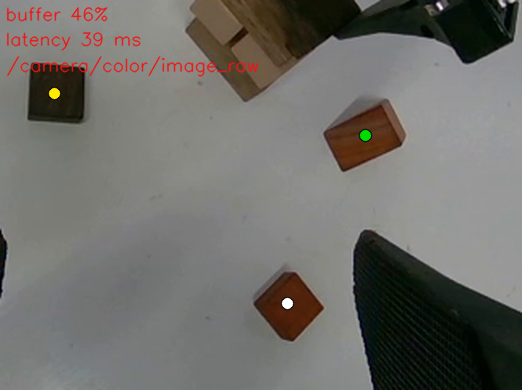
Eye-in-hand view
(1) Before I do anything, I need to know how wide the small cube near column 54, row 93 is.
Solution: My estimate is 0.03m.
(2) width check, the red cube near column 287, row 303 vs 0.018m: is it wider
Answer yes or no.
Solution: Yes
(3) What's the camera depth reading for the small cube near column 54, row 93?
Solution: It's roughly 0.35m from the lens.
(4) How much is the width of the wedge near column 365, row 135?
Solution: I'd put it at 0.03m.
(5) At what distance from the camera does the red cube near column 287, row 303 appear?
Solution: 0.38m, roughly.
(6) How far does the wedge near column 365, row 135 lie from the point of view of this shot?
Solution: It's about 0.41m away.
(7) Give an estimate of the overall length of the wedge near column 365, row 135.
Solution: I make the wedge near column 365, row 135 about 0.05m.
